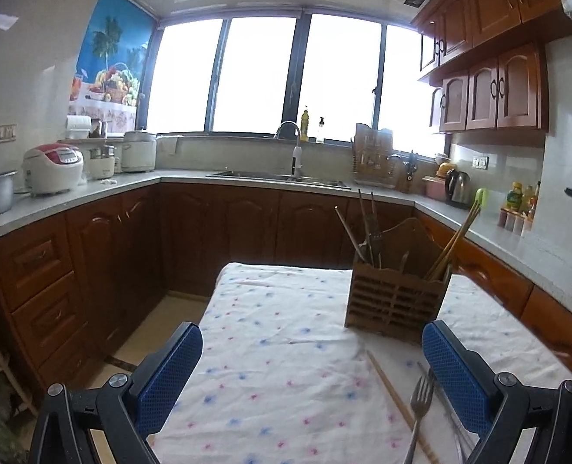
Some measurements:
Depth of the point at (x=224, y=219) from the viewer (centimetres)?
144.9 cm.
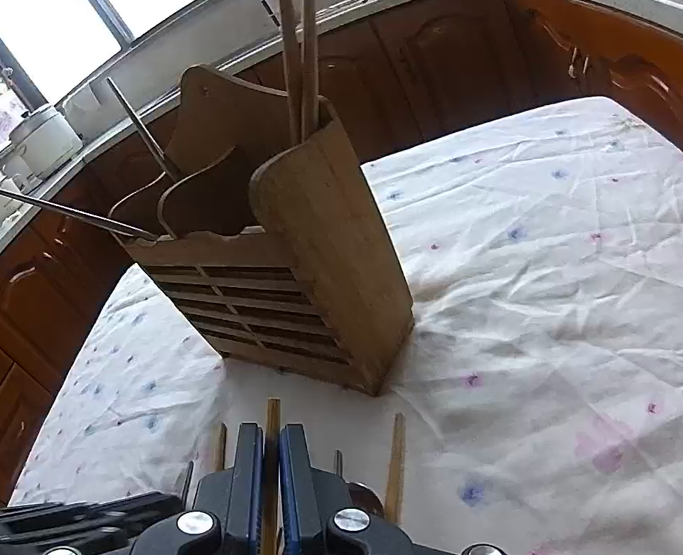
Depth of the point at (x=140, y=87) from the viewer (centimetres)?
170.0 cm.
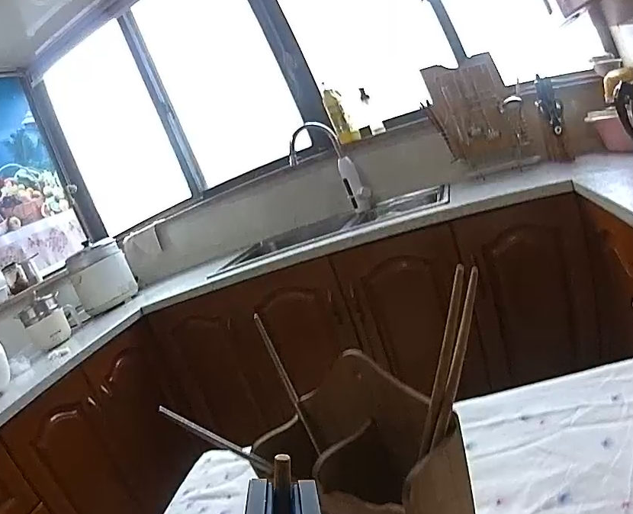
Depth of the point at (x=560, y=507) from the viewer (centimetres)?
31.4 cm.
